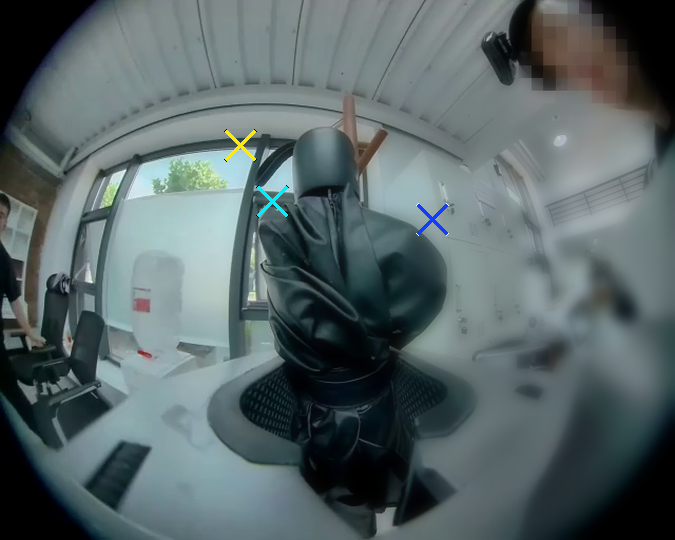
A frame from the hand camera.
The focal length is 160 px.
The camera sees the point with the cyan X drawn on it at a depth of 42.7 inches.
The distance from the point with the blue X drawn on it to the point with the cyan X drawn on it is 41.6 inches.
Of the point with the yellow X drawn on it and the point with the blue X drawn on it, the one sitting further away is the point with the yellow X drawn on it.
